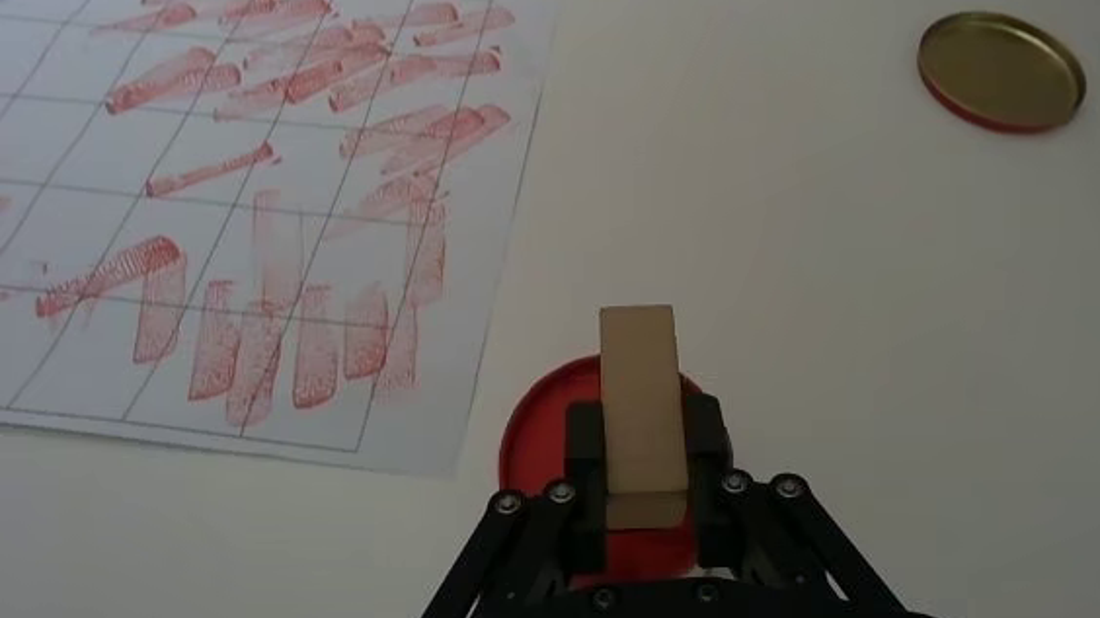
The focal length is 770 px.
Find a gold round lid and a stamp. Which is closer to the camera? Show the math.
Gold round lid: pixel (999, 73), depth ≈ 30.7 cm
Stamp: pixel (640, 408), depth ≈ 16.5 cm
Compare the depths: 16.5 < 30.7
Answer: stamp
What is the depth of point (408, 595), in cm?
19.4
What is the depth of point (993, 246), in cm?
26.5
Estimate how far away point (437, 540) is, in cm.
20.1
